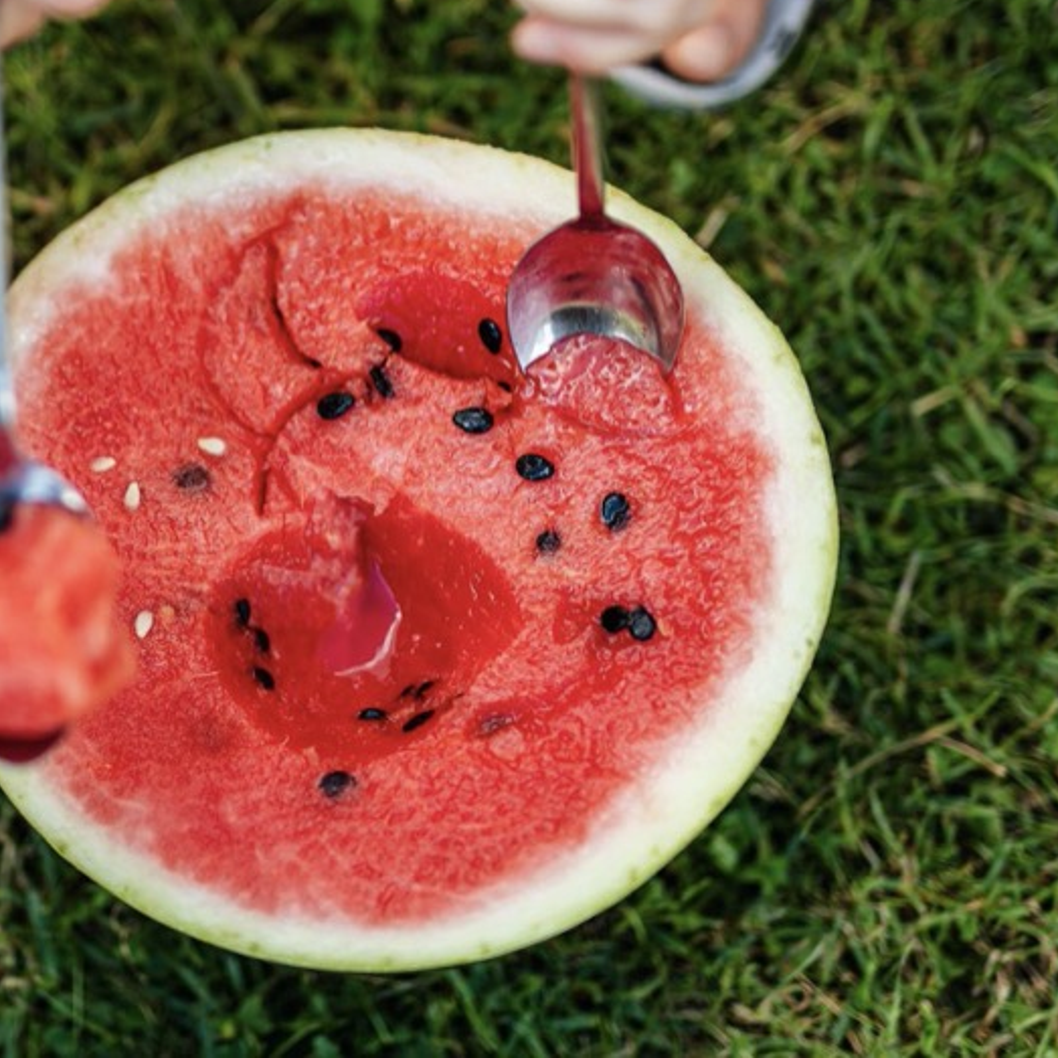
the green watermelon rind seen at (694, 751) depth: 81.7 cm.
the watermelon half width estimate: 23.5 cm.
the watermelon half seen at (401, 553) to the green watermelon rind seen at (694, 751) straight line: 10.1 cm.
